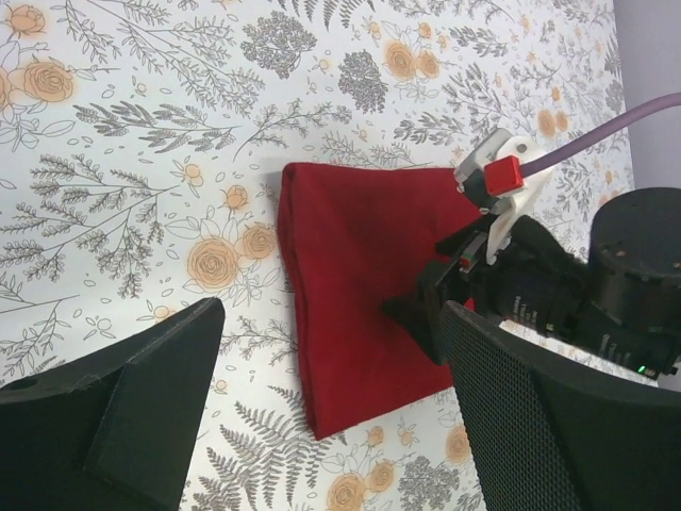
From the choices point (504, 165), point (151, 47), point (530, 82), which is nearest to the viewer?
point (504, 165)

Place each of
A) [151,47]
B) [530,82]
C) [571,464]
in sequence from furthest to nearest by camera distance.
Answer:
[530,82], [151,47], [571,464]

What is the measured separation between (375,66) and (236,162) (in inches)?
7.23

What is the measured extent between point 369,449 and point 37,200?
333mm

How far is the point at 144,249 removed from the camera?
0.966ft

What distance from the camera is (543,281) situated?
281mm

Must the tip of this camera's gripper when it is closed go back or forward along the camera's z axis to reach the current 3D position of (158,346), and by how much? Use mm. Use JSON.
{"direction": "back", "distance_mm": 51}

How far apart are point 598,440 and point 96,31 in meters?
0.355

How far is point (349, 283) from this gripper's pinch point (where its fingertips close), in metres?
0.218

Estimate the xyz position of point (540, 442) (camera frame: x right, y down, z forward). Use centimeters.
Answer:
(3.9, 3.5, 7.8)

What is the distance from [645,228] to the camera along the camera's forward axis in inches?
8.05

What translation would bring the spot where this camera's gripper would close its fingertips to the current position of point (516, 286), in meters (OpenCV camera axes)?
(0.130, 0.001, 0.141)

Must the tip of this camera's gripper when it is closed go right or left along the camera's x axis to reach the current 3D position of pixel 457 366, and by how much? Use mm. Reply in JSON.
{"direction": "right", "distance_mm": 40}

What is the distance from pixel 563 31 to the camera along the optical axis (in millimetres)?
604

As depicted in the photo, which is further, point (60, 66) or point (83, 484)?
point (60, 66)

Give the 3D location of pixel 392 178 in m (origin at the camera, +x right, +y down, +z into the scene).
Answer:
(0.058, -0.078, 0.402)

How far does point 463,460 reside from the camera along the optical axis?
0.449 meters

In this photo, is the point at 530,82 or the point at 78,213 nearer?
the point at 78,213

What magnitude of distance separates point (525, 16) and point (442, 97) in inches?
8.79

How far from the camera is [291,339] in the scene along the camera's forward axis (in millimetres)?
350

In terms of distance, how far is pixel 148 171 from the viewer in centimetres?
29.9

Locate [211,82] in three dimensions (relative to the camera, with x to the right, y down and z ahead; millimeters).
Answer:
(-95, -139, 326)

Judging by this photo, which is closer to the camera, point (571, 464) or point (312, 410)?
point (571, 464)

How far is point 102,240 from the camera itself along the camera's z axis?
0.922 ft

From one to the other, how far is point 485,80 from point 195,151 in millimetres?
371

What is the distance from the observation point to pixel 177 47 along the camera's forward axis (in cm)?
31.4

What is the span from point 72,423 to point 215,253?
0.856 ft
